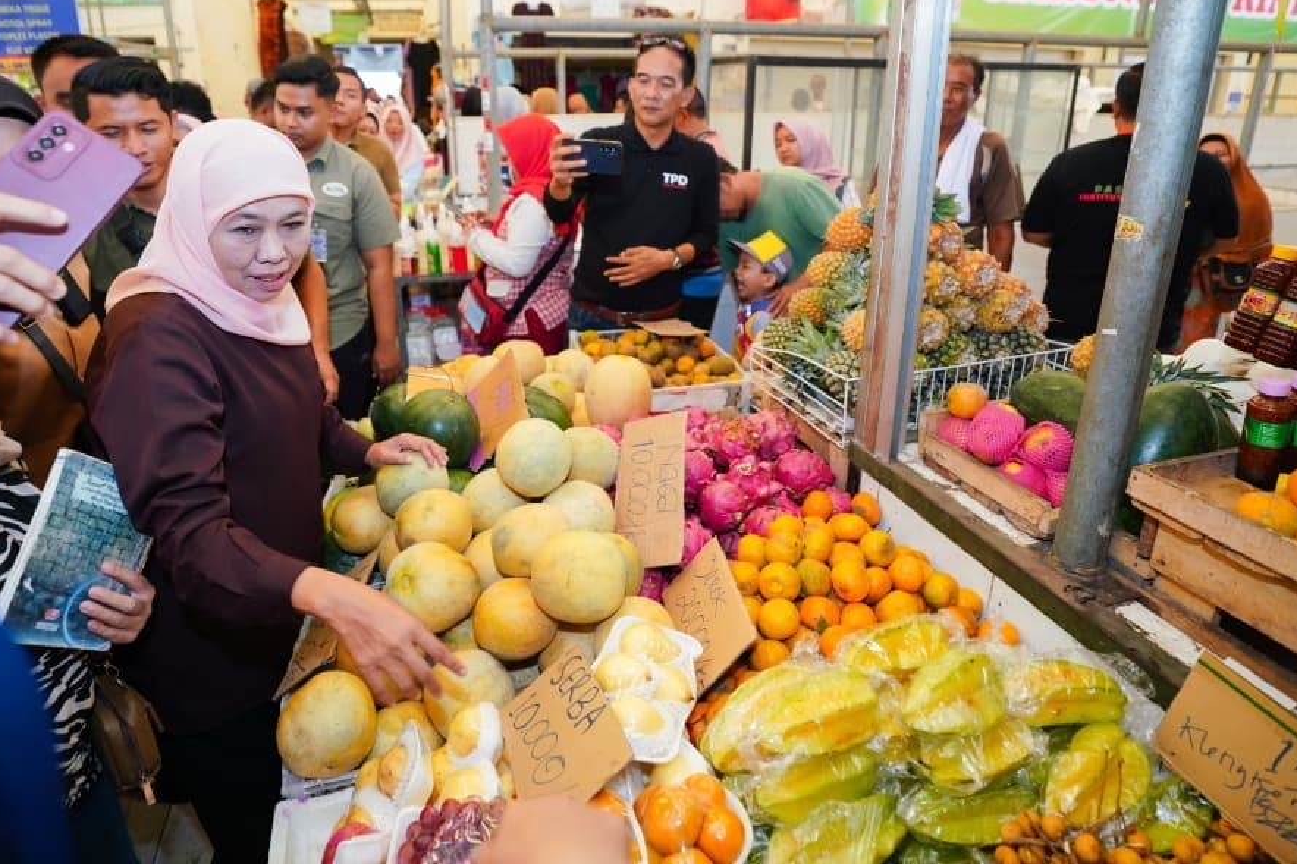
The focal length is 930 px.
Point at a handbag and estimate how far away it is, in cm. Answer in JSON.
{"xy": [126, 734], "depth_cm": 120.1}
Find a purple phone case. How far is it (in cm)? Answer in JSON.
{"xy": [60, 185], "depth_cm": 76.5}
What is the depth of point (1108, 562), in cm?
113.4
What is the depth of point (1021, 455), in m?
1.280
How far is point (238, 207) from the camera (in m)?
1.128
